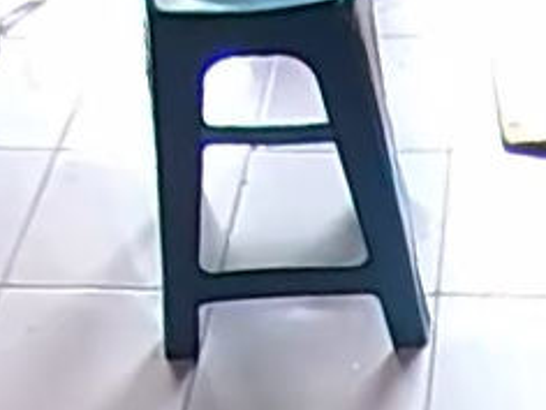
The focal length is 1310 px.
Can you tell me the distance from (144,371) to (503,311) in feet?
1.60

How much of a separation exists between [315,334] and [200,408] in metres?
0.19

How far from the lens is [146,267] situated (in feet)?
7.00

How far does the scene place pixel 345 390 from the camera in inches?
64.20

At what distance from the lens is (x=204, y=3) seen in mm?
1513

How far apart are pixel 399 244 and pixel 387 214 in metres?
0.04

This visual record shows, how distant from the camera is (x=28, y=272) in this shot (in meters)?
2.12

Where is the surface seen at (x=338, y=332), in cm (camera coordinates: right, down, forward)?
(8.7, 16.9, 173.1)

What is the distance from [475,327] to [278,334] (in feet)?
0.87

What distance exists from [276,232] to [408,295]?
0.32 m

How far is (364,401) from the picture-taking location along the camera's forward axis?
5.402ft

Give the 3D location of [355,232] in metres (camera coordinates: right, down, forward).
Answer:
(0.118, 0.040, 1.888)

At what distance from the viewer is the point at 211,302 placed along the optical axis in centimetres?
172.7

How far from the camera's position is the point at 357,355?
65.91 inches

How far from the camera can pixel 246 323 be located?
1.78 meters

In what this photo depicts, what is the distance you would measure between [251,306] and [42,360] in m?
0.29

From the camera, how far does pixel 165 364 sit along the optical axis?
1.74 metres

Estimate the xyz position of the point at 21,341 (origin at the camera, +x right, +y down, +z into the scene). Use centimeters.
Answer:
(-34.1, 18.7, 180.4)
